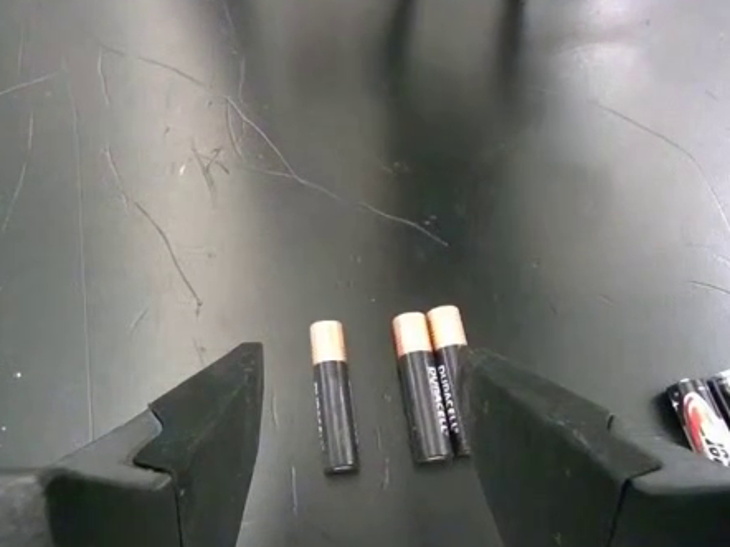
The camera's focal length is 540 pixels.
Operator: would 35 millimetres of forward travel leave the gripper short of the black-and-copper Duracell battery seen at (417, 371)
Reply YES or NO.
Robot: YES
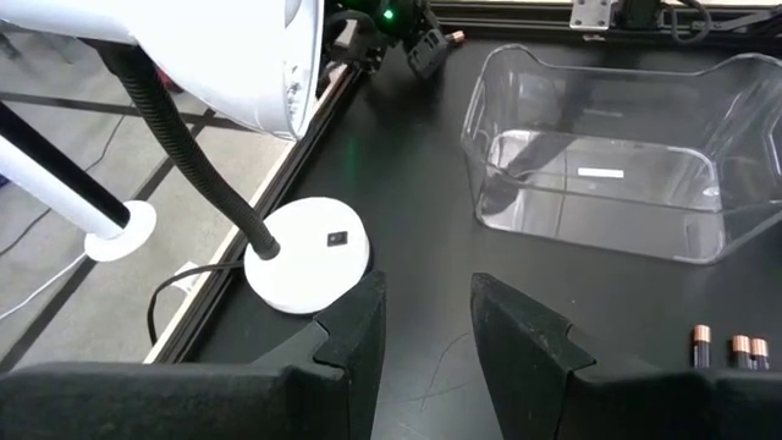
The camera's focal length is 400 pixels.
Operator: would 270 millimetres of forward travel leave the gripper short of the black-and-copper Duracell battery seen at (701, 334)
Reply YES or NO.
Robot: NO
